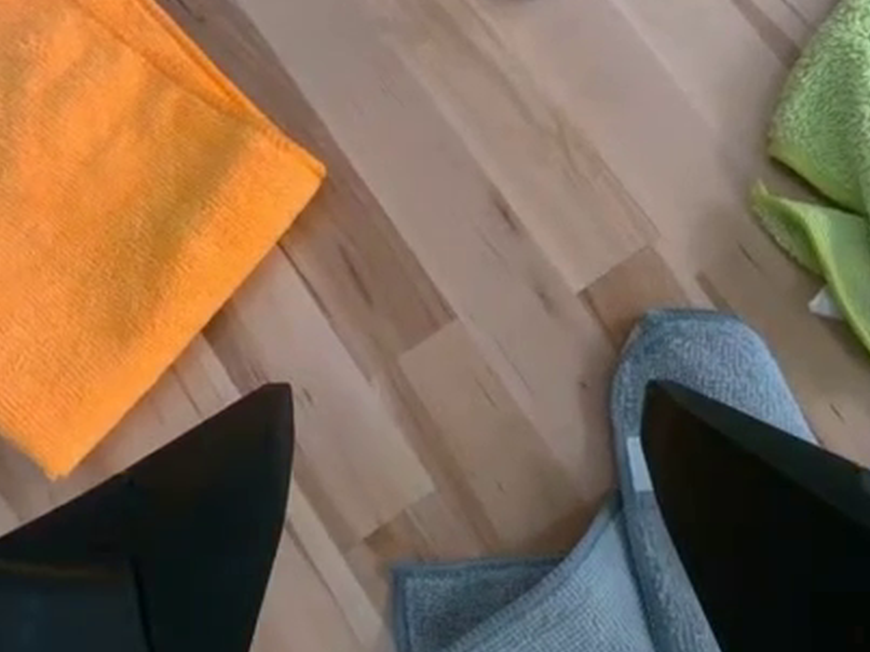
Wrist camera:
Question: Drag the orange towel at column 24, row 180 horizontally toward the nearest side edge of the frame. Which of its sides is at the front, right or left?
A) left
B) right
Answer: A)

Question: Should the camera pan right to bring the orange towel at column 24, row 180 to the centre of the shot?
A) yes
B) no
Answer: B)

